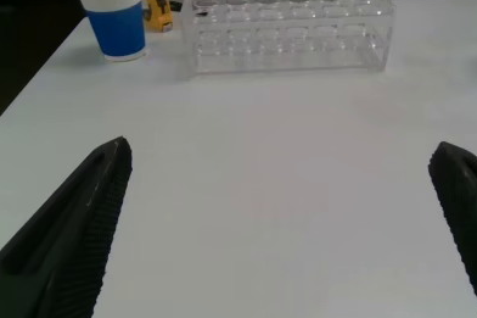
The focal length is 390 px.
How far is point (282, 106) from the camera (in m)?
0.42
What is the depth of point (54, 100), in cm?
44.9
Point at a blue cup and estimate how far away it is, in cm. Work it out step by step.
Position in the image: (111, 5)
Edges: (93, 26), (142, 12)
Size in pixels = sqrt((142 - 93)^2 + (26 - 12)^2) = 51 px
Real size ≈ 6.3 cm
Distance from the camera = focal length * real size / size in pixels = 390 * 6.3 / 51 = 48.2 cm
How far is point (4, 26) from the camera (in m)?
2.63
